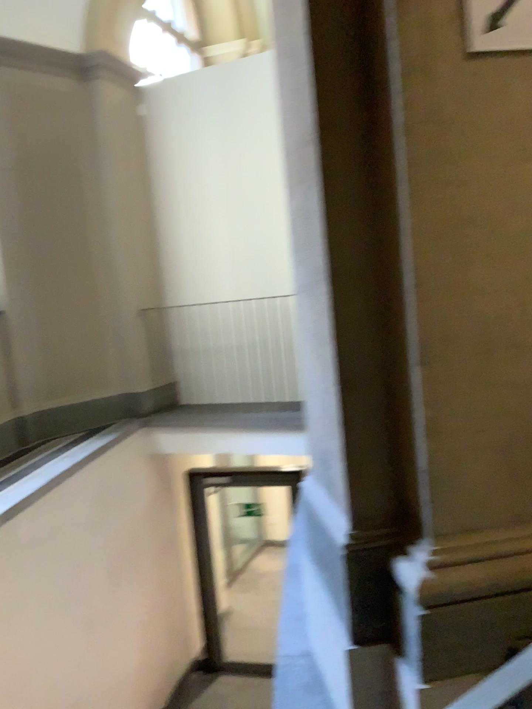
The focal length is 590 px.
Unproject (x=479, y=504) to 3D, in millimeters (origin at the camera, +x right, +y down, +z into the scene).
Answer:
(612, 438, 1710)

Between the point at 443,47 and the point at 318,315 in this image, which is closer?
the point at 443,47

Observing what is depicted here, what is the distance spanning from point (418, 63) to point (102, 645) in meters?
4.49

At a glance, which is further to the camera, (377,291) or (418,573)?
(377,291)

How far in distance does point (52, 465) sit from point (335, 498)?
8.86 feet

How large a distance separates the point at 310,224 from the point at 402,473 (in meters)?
0.81

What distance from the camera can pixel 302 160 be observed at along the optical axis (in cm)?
184

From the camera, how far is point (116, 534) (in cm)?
477

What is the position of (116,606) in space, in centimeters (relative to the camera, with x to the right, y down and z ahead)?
(-121, 205, 477)

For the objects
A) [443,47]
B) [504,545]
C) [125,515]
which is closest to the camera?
[443,47]

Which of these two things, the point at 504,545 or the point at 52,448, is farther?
the point at 52,448

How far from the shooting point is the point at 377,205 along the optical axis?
175cm

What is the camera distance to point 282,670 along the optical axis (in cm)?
242

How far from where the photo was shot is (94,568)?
4.36 m

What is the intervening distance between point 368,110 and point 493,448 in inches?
41.1

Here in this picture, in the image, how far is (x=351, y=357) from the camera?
5.88ft

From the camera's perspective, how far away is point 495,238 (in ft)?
5.41

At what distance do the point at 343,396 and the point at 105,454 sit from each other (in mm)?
3234

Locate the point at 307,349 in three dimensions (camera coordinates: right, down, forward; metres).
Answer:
(0.14, -0.01, 2.05)

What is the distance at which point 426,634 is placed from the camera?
162 cm

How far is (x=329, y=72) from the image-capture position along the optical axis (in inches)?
67.7

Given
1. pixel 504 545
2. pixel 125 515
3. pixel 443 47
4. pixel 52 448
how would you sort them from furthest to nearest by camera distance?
1. pixel 125 515
2. pixel 52 448
3. pixel 504 545
4. pixel 443 47

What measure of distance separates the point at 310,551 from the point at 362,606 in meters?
0.33
